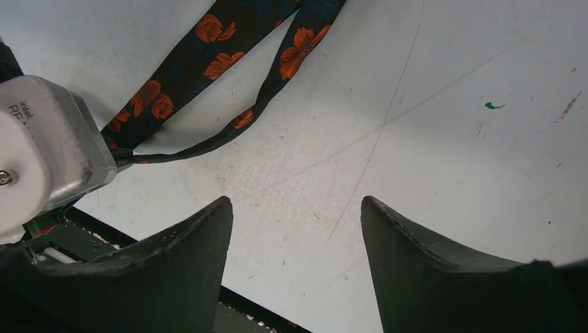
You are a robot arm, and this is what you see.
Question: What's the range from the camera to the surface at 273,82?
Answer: 0.246m.

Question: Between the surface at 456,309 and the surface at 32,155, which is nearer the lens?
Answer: The surface at 456,309.

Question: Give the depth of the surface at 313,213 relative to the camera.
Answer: 0.265m.

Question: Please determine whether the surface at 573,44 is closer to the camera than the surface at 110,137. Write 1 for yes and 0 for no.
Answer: 1

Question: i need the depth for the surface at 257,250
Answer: 0.286m.

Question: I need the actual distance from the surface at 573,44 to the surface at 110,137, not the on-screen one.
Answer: 0.386m.

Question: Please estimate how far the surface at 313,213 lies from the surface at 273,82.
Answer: 0.118m.

